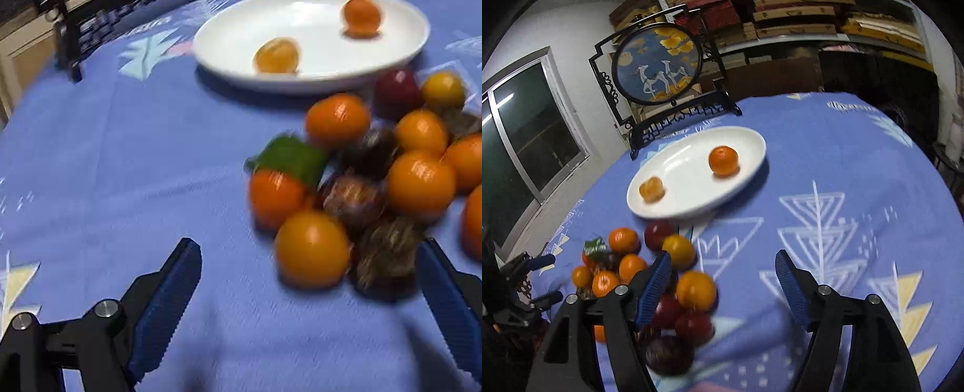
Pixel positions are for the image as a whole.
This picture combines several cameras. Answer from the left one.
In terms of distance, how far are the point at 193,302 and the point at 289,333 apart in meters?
0.055

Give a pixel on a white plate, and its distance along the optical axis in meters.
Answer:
[227,43], 0.347 meters

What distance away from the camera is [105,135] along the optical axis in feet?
1.002

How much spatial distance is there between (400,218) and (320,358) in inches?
3.30

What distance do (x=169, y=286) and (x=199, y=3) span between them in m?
0.614

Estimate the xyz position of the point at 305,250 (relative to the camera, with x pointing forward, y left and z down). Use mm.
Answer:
(146, -29, 25)

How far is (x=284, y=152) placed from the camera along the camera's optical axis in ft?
0.596

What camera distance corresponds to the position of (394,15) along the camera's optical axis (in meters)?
0.316

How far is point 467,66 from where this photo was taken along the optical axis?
0.259 m

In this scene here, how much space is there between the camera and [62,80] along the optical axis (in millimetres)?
453

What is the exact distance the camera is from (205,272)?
0.184m

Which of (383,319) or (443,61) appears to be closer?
(383,319)

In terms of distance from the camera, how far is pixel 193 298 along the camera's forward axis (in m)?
0.174

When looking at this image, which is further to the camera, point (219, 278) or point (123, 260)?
point (123, 260)

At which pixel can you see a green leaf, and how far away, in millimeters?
[294,158], 178 millimeters

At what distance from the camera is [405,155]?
162 mm

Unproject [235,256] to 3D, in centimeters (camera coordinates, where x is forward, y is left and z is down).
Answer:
(18.6, 0.4, 3.4)

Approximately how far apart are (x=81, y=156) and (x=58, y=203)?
5.9 centimetres

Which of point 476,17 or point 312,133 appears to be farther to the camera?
point 476,17
